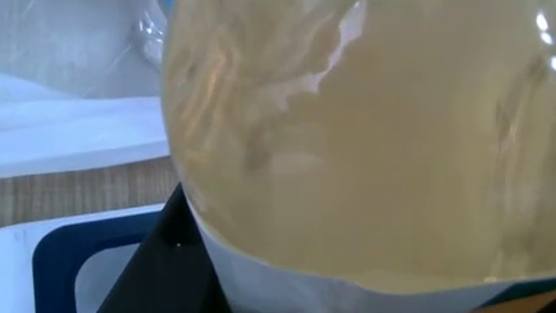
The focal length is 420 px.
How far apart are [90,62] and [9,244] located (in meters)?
0.135

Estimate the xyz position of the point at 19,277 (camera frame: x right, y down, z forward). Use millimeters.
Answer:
(-78, 37, 136)

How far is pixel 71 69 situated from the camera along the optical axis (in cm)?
24.0

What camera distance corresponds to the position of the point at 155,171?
0.235 metres

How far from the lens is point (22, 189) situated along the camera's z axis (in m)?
0.200

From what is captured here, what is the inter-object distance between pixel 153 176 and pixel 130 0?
123 millimetres

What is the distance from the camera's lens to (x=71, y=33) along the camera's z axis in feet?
0.814

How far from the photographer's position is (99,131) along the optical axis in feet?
0.547

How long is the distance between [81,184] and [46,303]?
87mm

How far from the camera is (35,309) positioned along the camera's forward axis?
0.134m

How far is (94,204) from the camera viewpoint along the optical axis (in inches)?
8.44

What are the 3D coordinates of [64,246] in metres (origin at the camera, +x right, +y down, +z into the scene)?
(-0.069, 0.029, 0.144)

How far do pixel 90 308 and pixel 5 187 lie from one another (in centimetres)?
9.1

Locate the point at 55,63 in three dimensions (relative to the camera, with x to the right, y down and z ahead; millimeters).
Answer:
(-121, -51, 237)

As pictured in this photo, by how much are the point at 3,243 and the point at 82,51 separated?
0.455 feet

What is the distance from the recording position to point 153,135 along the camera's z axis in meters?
0.180

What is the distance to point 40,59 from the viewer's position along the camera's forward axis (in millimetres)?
234
